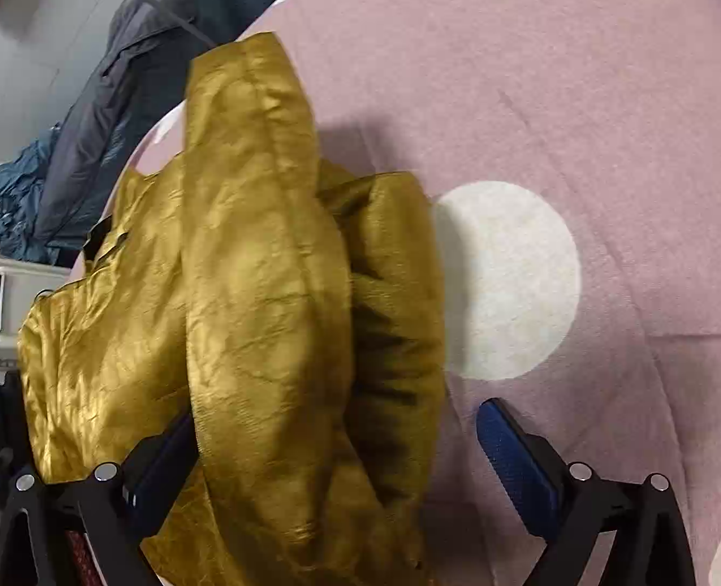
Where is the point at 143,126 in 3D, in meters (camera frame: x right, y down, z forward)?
(-0.574, -0.465, 0.691)

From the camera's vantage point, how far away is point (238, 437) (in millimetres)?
85

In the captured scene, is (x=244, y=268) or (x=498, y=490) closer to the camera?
(x=244, y=268)

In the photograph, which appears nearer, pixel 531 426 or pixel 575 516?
pixel 575 516

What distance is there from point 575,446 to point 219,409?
138 millimetres

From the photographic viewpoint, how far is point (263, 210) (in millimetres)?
94

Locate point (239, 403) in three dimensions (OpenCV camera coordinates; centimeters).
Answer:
(-3.4, 3.1, 8.6)

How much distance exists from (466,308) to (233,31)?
81.9 cm

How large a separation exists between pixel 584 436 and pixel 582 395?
1.8 cm

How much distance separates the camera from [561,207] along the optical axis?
0.12 meters

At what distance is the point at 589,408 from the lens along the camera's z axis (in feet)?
0.36

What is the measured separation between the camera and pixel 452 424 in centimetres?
14.4

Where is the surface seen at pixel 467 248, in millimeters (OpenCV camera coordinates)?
(48, -20, 145)

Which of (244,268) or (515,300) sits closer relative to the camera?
(244,268)

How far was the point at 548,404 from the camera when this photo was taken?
12.0 centimetres

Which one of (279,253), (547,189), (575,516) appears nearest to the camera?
(575,516)

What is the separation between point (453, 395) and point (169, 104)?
2.985 ft

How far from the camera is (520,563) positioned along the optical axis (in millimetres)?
114

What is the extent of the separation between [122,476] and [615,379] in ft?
0.56

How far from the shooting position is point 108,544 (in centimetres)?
3.7

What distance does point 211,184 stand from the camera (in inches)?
3.92

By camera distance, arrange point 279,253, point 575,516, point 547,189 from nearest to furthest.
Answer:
point 575,516 → point 279,253 → point 547,189

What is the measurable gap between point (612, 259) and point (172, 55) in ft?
2.79
